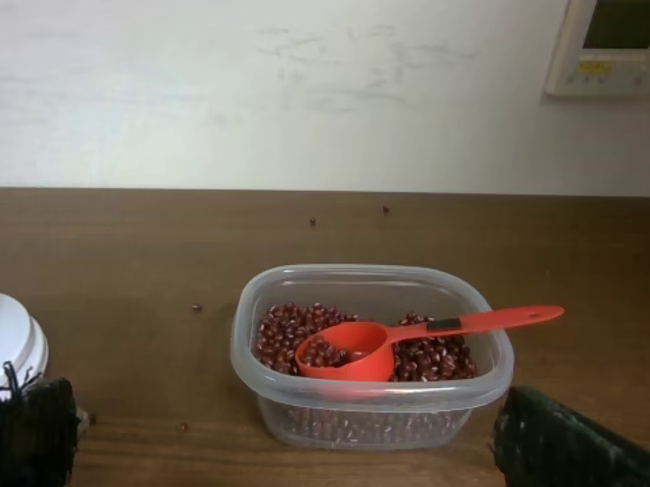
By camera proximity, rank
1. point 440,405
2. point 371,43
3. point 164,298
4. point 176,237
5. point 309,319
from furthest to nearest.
1. point 371,43
2. point 176,237
3. point 164,298
4. point 309,319
5. point 440,405

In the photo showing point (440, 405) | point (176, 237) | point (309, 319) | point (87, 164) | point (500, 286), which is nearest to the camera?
point (440, 405)

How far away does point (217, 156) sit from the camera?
1.940ft

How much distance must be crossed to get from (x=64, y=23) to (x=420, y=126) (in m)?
0.459

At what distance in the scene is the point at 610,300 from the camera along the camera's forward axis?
1.429ft

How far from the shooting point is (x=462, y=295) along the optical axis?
30.2cm

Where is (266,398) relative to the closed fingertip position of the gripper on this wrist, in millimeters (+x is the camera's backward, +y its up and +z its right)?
(-154, -54, -27)

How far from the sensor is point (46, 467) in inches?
3.14

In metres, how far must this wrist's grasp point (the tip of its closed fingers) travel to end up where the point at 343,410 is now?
0.144

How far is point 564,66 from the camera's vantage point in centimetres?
55.6

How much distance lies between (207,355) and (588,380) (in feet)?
0.945

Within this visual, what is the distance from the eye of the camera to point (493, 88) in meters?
0.573

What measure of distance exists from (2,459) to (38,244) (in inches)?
18.51

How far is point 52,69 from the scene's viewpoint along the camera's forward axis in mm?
520

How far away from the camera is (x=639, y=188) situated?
0.662m

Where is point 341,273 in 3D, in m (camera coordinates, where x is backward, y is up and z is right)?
(-0.316, -0.022, 0.011)

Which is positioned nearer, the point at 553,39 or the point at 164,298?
the point at 164,298

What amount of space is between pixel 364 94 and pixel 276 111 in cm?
11.5

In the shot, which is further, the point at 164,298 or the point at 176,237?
the point at 176,237

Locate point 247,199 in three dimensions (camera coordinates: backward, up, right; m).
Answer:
(-0.589, 0.059, -0.106)

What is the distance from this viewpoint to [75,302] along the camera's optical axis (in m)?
0.377

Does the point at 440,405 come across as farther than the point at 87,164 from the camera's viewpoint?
No

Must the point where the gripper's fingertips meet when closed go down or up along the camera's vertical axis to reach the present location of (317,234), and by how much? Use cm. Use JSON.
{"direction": "up", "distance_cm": 4.5}

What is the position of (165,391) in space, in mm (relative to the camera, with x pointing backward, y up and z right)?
(-301, -104, -112)

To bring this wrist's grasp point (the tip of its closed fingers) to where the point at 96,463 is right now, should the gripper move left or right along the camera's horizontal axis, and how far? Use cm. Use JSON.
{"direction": "left", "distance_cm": 12.9}

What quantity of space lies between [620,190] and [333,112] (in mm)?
434

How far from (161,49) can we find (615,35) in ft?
1.779
